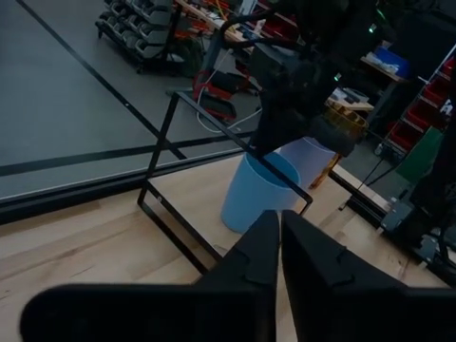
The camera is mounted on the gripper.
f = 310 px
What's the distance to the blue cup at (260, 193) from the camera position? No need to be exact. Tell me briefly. It's about 14 in away.
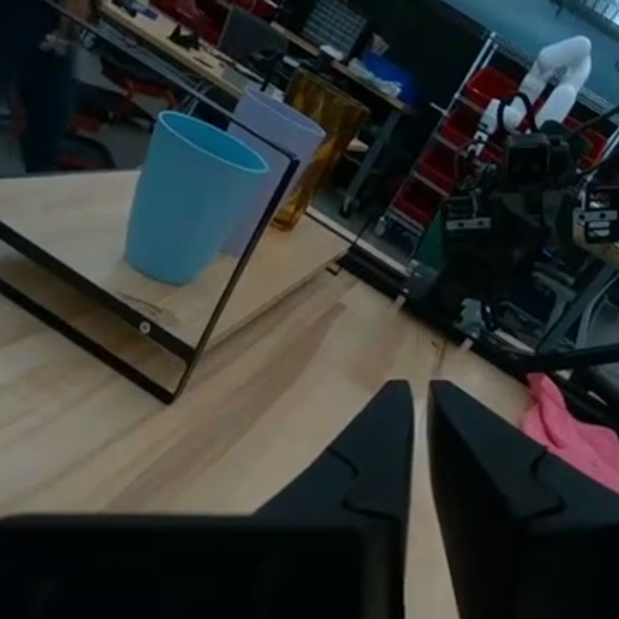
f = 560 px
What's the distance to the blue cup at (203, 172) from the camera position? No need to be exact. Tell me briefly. It's about 14 in away.
